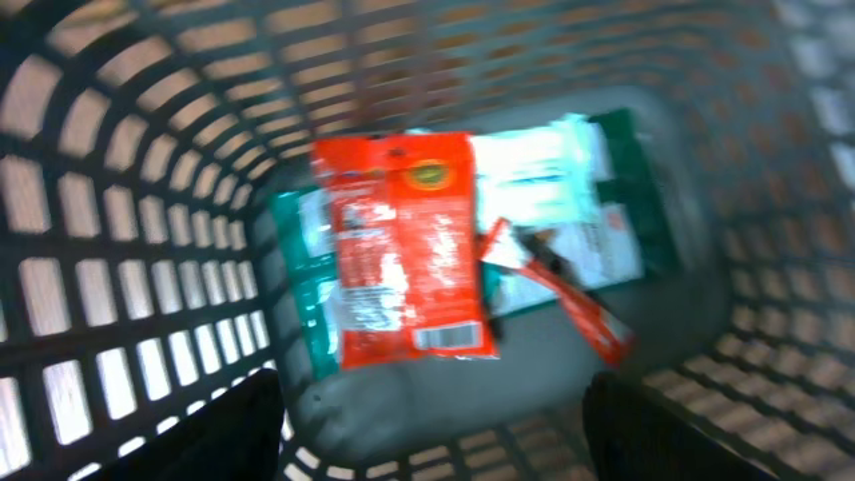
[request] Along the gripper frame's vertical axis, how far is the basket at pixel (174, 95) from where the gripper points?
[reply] Up by 4.5 cm
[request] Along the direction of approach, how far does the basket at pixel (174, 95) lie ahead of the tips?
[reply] Approximately 13.9 cm
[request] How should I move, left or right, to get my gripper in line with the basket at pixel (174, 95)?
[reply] Left
